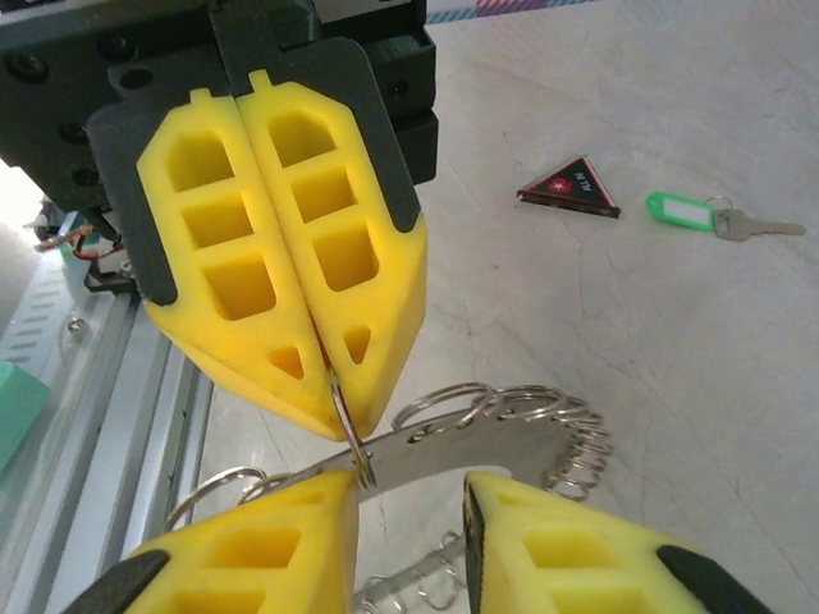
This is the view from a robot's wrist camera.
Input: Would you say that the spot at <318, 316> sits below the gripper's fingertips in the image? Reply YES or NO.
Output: NO
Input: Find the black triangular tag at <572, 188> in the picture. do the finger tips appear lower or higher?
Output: Lower
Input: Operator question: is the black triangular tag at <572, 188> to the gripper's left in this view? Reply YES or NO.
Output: NO
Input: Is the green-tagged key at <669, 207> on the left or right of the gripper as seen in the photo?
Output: Right
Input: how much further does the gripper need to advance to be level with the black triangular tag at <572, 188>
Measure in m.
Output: 0.285 m
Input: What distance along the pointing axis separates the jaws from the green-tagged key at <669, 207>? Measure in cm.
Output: 25.6 cm
